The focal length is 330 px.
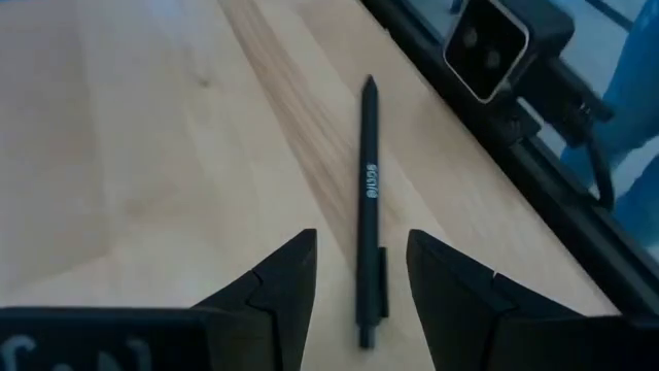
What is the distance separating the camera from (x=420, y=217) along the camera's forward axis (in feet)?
0.515

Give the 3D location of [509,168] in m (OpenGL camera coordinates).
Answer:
(0.090, 0.011, -0.169)

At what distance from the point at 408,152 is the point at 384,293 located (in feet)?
0.250

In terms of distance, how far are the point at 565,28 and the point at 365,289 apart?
14.2cm

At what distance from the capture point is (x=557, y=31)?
5.64 inches

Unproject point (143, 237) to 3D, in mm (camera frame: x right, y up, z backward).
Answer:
(-87, -22, -153)

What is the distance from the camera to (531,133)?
17.1cm

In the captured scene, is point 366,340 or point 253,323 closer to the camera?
point 253,323

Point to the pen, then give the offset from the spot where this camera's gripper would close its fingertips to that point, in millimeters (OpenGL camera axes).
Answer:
(370, 210), offset (7, 9, -41)

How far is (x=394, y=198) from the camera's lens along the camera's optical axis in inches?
6.39

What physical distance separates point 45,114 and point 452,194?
230 millimetres

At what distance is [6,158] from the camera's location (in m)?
0.175

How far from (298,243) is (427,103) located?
0.136 meters

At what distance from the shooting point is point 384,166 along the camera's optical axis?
17.1cm

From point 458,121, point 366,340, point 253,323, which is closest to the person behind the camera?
point 253,323

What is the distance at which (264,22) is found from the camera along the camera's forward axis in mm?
231

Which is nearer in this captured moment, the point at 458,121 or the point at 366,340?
the point at 366,340

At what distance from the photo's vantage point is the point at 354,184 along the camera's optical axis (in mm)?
166
